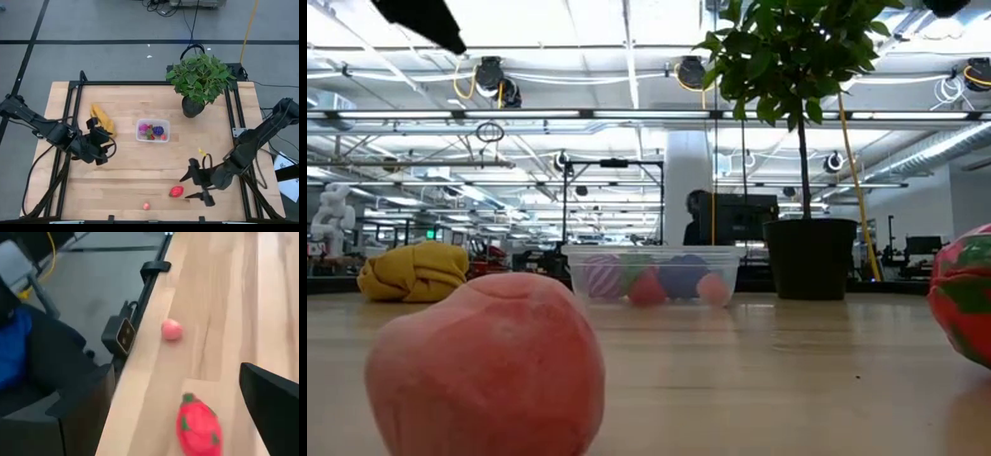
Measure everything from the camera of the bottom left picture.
The pink ball near (171, 329) is roughly 0.03 m across.
In camera coordinates, the strawberry near (199, 429) has a depth of 0.22 m.
